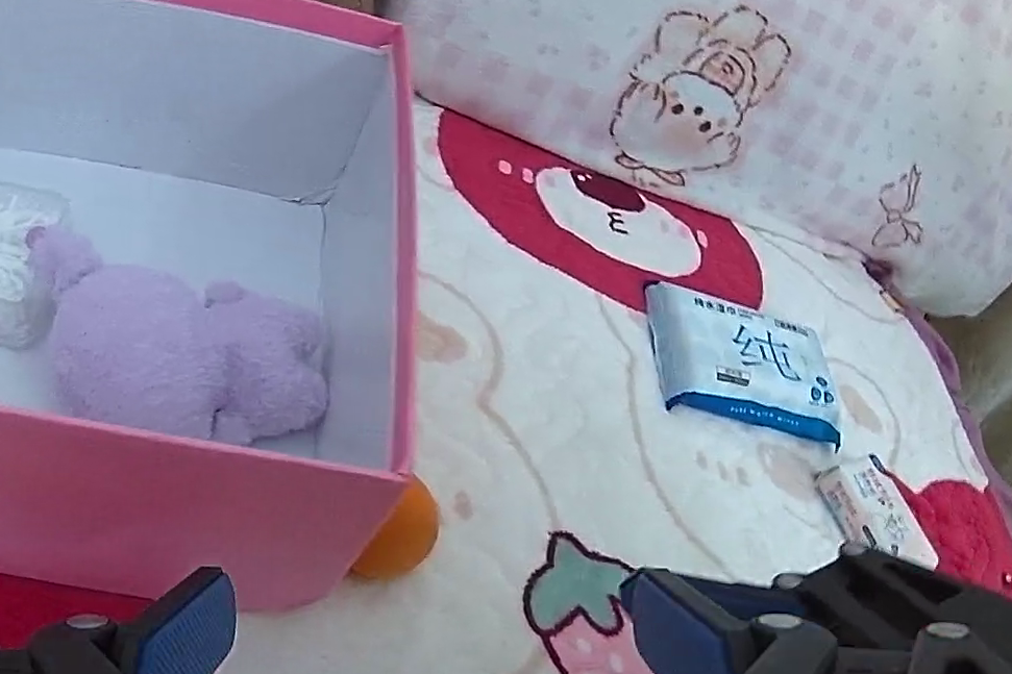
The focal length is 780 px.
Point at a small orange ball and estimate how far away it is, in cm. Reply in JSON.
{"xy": [412, 544], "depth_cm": 26.5}
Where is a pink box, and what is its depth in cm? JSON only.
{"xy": [221, 129], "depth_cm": 32.2}
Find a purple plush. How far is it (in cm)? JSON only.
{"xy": [151, 355], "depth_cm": 24.6}
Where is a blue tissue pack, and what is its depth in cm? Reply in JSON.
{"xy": [731, 360], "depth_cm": 38.3}
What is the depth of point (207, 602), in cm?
12.3
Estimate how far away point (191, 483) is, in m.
0.171
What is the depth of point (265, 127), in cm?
32.2
